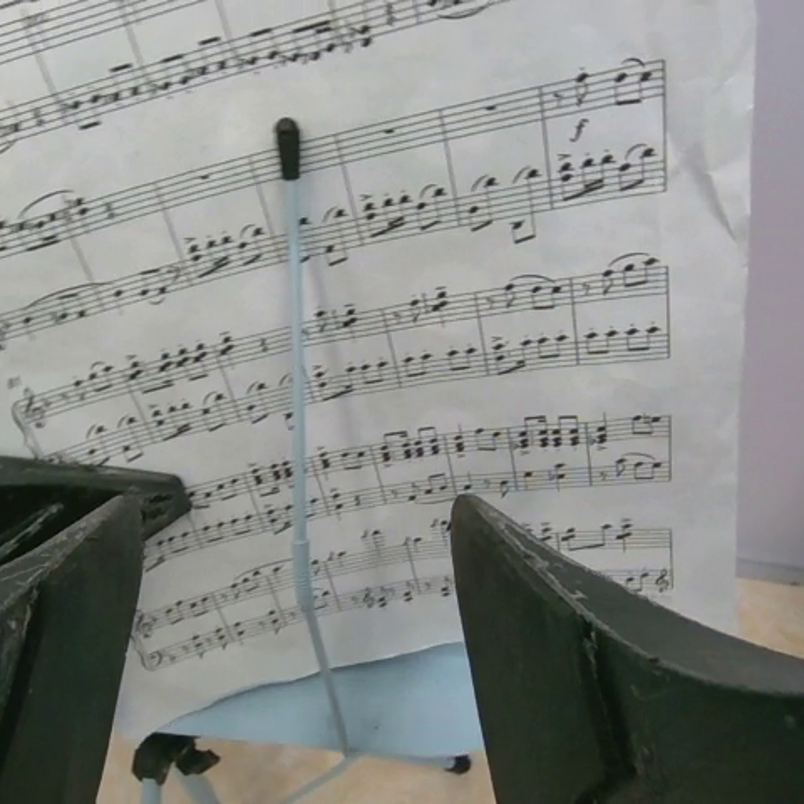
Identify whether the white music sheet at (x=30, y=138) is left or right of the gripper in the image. left
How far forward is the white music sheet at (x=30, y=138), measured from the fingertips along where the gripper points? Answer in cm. 7.5 cm
